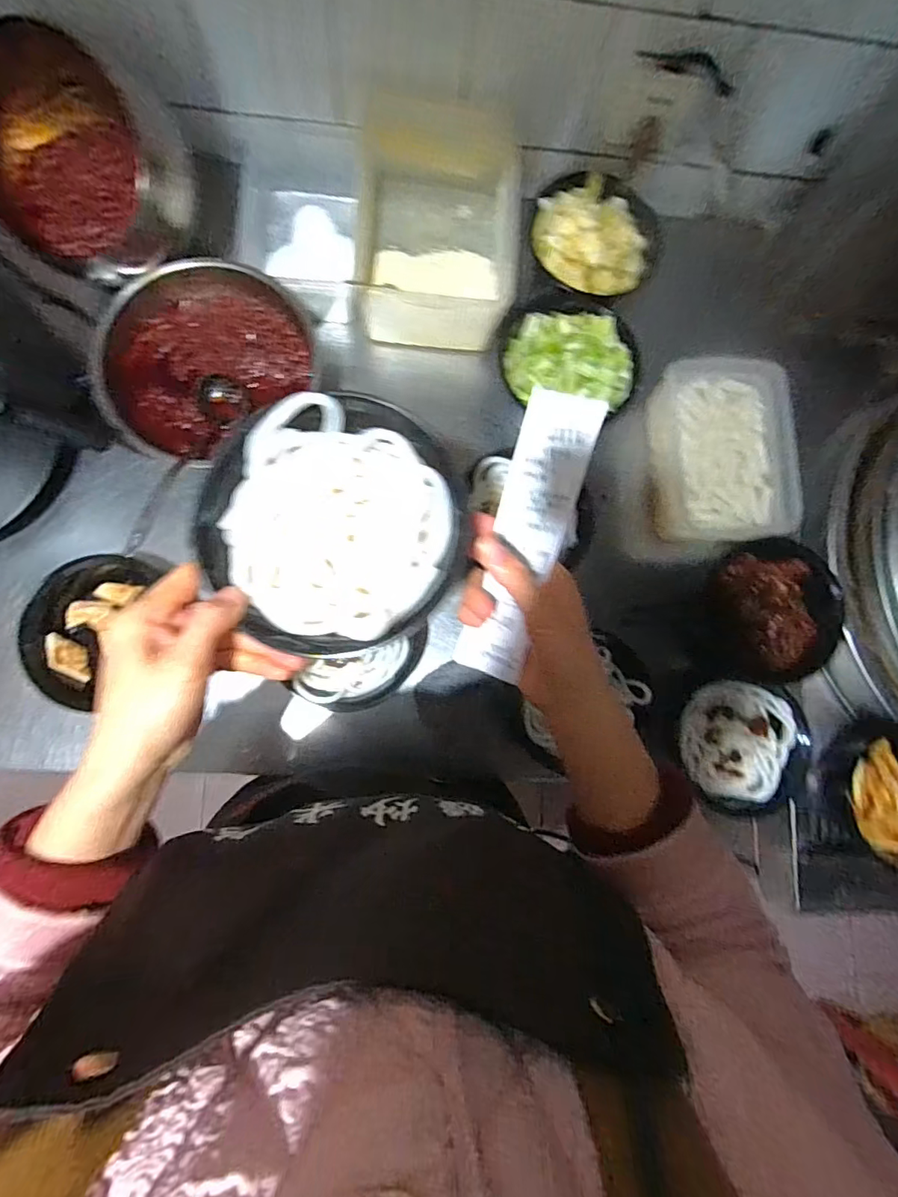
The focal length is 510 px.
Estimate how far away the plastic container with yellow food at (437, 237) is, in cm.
65.2
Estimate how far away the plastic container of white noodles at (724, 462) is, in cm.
64.9
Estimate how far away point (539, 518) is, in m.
0.37
